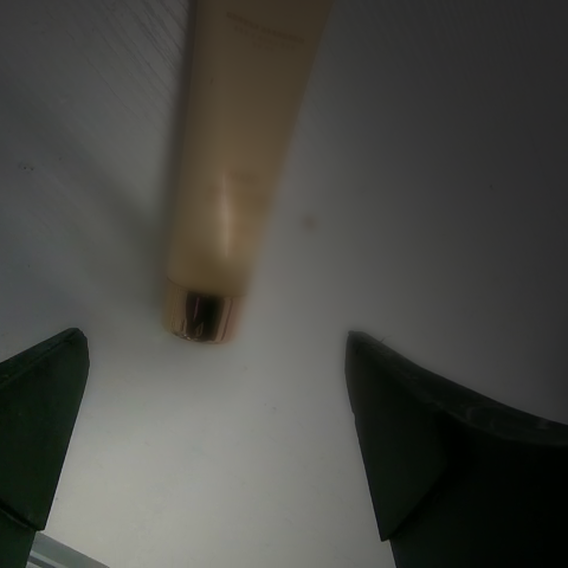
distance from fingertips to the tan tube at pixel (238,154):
6.8 centimeters.
